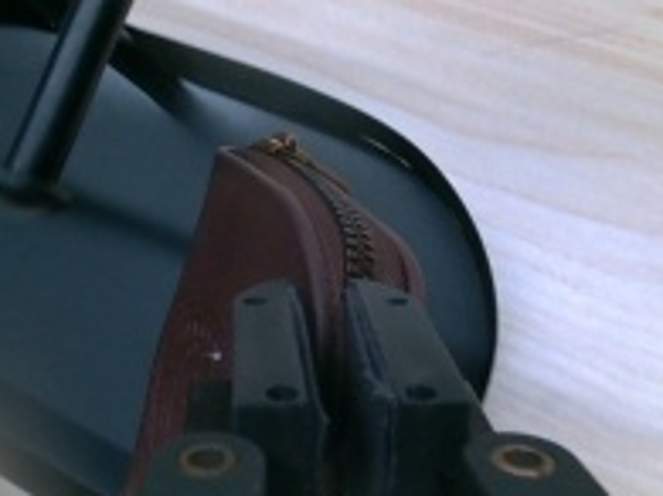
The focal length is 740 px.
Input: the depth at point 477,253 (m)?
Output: 0.232 metres
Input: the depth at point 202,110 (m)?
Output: 0.263 metres
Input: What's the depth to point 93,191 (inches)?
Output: 10.5 inches
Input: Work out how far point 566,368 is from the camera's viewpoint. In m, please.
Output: 0.230 metres
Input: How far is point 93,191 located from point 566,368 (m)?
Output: 0.172 metres
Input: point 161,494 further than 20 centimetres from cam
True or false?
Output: False
